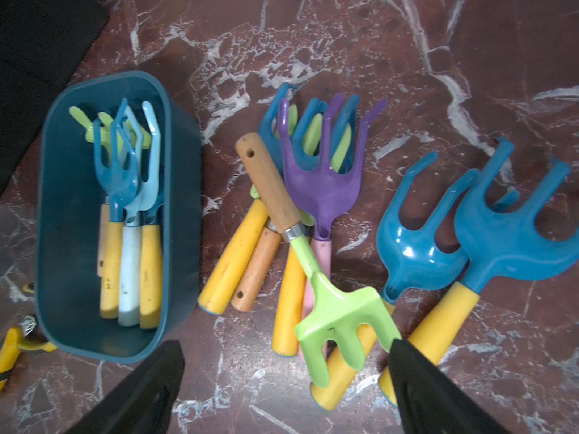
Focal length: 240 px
The range from the camera to the surface at x=556, y=199 is 19.2 cm.
In this image, the depth of the surface at x=302, y=205 is roughly 20.1 cm.
The actual distance between the surface at x=386, y=75 and the surface at x=286, y=281 is close to 19.9 cm.
The estimated depth of the surface at x=286, y=281 from the camera is 22.3 cm.
The surface at x=281, y=263 lies at a distance from the surface at x=411, y=15 of about 24.5 cm.
The z-distance from the camera to the surface at x=209, y=322 is 26.4 cm.
The distance from the surface at x=302, y=205 to the surface at x=209, y=322 is 16.3 cm.
